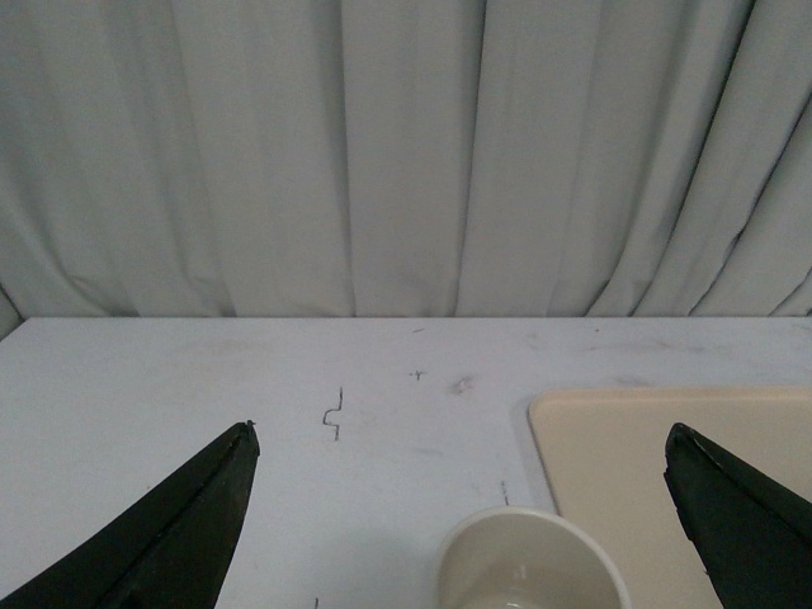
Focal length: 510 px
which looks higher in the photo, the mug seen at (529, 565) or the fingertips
The fingertips are higher in the photo.
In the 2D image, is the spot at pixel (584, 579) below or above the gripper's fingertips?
In the 2D image, the spot at pixel (584, 579) is below the gripper's fingertips.
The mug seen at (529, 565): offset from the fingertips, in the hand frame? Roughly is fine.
Should be 0.07 metres right, 0.21 metres down and 0.11 metres forward.
